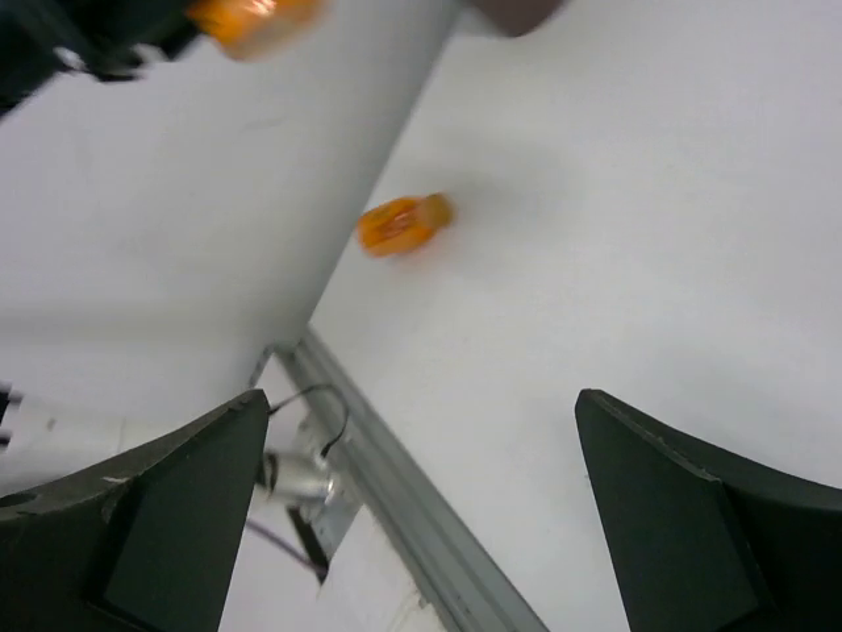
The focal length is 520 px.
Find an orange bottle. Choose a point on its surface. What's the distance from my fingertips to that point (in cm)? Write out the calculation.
Where the fingertips would meet: pixel (420, 401), depth ≈ 14.9 cm
Orange bottle: pixel (401, 224), depth ≈ 65.2 cm
Ahead = object depth - fingertip depth = 65.2 - 14.9 = 50.3 cm
Right of the fingertips ≈ -3.0 cm
Down from the fingertips ≈ -14.3 cm
Straight-line distance = √(ahead² + right² + down²) = √(50.3² + (-3.0)² + (-14.3)²) = 52.4 cm
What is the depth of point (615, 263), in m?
0.458
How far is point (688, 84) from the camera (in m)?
0.457
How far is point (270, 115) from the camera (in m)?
0.777
